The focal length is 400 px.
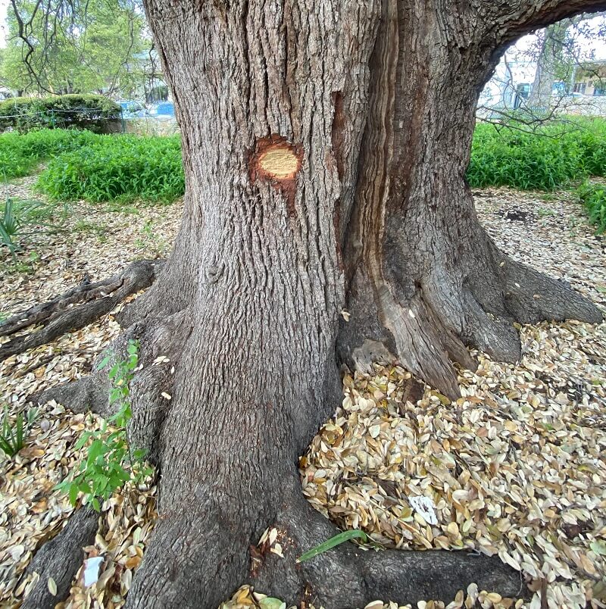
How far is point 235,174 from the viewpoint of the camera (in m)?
1.60

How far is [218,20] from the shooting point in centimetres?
140

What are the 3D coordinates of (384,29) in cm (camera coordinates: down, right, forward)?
(-110, 33, 158)

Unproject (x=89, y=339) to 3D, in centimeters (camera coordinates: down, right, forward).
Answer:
(23, -138, 256)

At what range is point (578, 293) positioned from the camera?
8.69 feet

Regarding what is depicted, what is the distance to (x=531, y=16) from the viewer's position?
1.58 metres

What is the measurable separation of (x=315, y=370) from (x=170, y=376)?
0.70m

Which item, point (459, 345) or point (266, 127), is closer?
point (266, 127)

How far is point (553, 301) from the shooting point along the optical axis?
253 centimetres

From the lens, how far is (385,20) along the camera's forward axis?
5.15ft

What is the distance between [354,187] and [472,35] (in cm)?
80

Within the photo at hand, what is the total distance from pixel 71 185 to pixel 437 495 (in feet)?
19.9

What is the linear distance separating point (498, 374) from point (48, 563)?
2.16 m

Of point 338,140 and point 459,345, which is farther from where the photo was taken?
point 459,345

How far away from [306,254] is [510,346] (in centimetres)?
133

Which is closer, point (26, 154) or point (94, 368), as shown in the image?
point (94, 368)

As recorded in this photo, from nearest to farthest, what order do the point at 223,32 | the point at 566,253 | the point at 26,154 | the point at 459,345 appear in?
the point at 223,32, the point at 459,345, the point at 566,253, the point at 26,154

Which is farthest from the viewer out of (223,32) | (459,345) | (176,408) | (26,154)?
(26,154)

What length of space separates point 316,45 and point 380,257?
977mm

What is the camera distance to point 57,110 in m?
11.4

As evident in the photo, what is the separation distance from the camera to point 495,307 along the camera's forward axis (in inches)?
93.0

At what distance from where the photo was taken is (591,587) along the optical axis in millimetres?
1345

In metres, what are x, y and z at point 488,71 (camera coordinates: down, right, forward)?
(-1.11, 0.88, 1.88)
